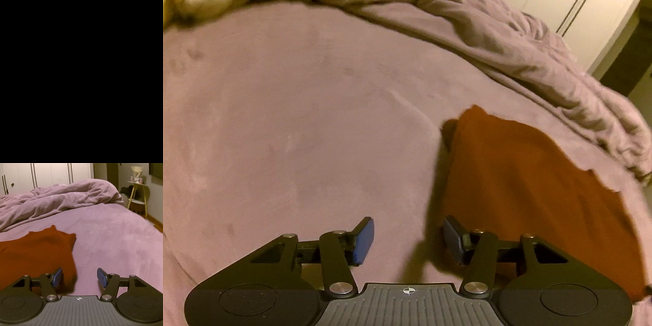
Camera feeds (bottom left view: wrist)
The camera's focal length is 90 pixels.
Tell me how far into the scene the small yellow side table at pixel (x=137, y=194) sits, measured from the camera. ~177.6 cm
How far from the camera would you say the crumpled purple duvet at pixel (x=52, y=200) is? ~51.0 cm
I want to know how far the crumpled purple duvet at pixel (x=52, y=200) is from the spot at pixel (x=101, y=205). ~30.0 cm
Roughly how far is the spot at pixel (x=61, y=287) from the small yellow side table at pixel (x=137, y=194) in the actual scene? ~253.3 cm
